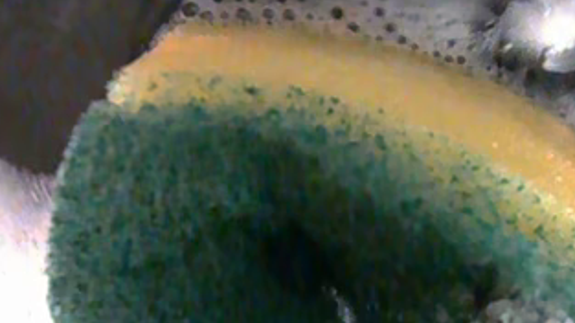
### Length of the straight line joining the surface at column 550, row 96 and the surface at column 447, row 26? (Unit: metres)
0.015 m

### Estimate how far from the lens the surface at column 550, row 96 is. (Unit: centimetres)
7.1 cm

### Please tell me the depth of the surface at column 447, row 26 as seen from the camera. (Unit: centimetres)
7.1 cm

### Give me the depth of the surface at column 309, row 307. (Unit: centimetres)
7.4 cm

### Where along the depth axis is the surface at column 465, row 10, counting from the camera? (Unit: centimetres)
7.1 cm

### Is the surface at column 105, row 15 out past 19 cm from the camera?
no

